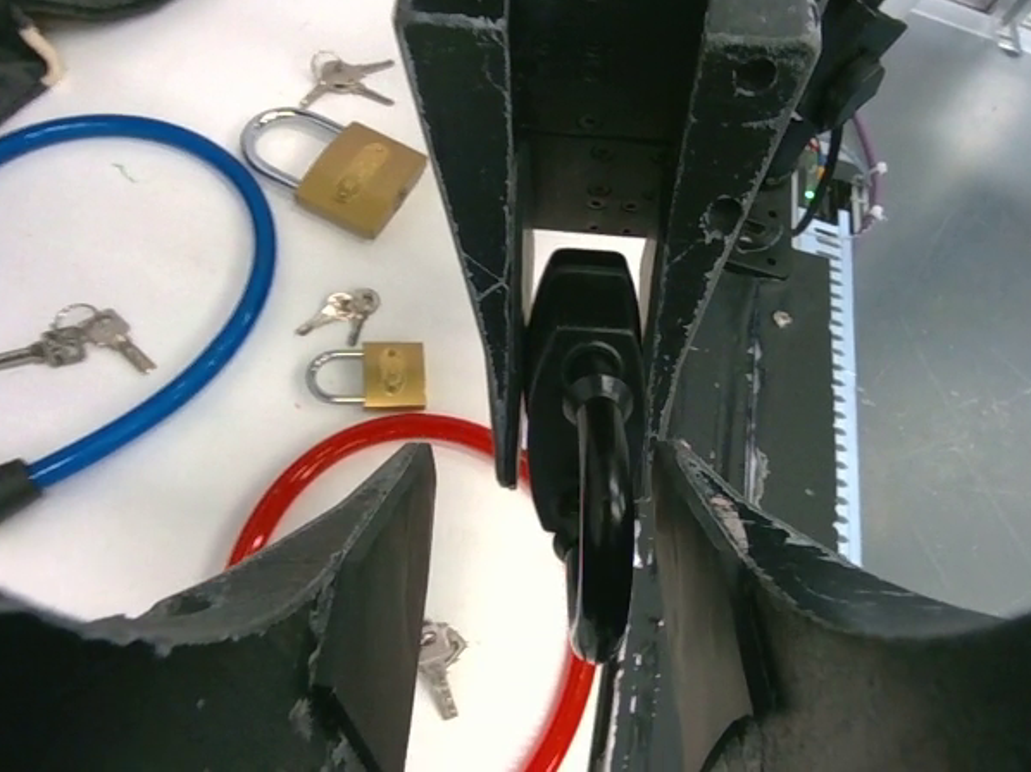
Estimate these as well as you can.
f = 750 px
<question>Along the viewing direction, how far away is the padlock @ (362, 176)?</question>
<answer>Roughly 42.3 centimeters from the viewpoint.</answer>
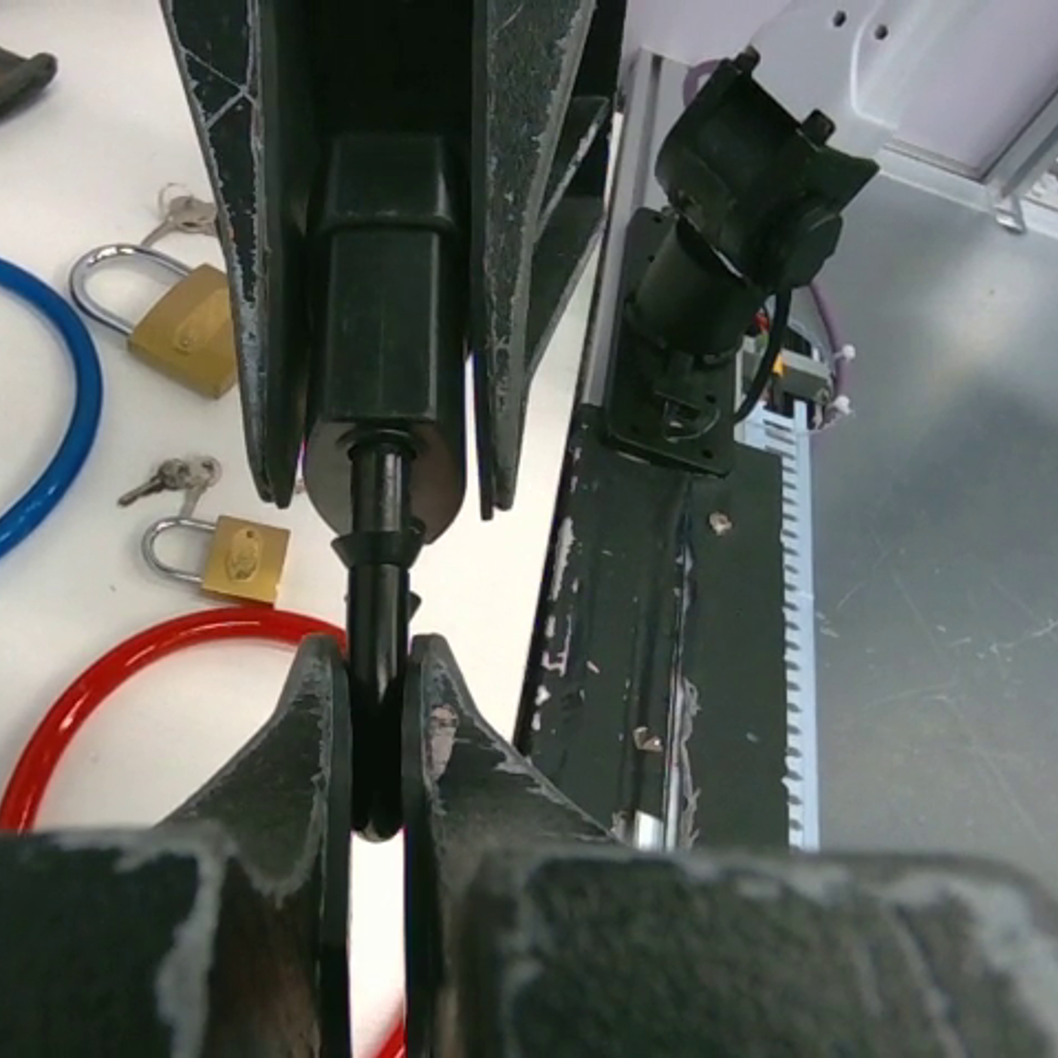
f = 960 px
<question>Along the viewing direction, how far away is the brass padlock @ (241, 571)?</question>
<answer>Roughly 38.7 centimeters from the viewpoint.</answer>
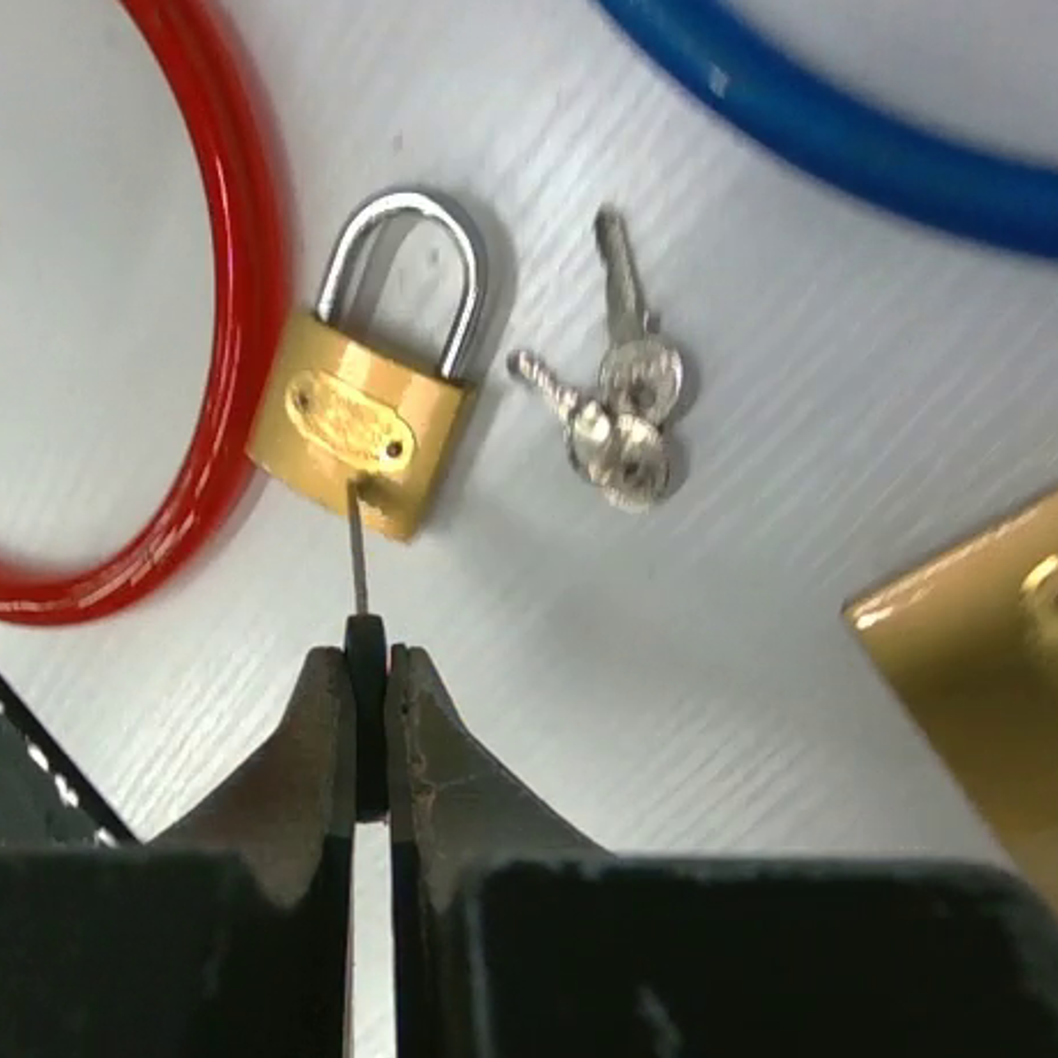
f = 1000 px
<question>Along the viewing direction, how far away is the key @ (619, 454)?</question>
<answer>Roughly 16.4 centimeters from the viewpoint.</answer>
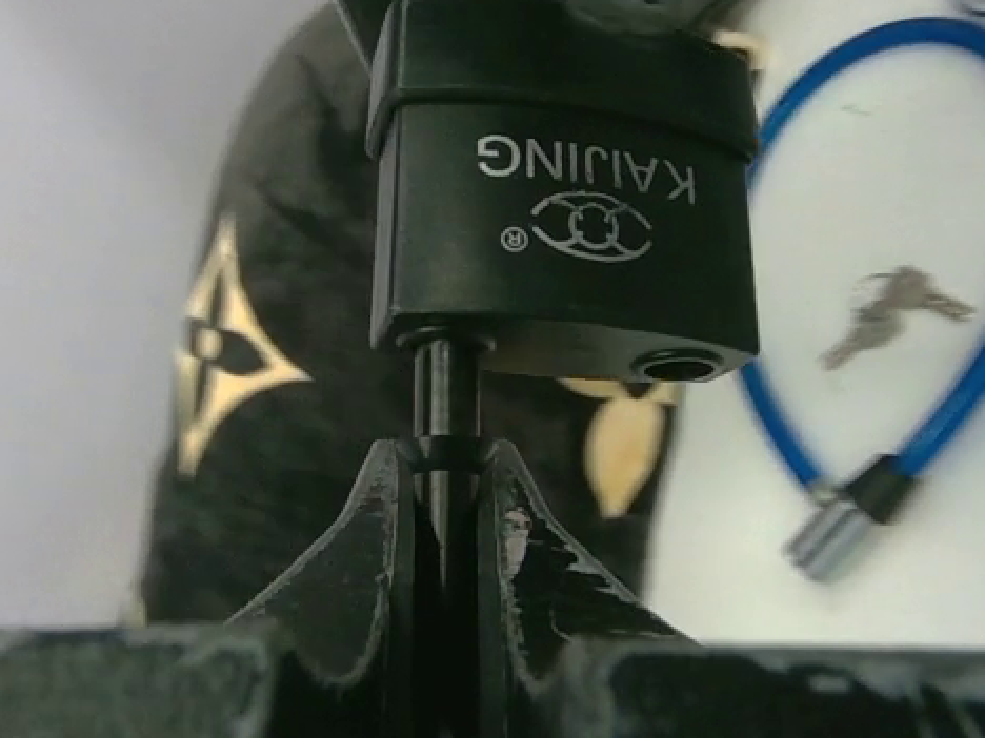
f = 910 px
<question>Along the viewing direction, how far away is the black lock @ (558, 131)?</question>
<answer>Roughly 11.9 centimeters from the viewpoint.</answer>
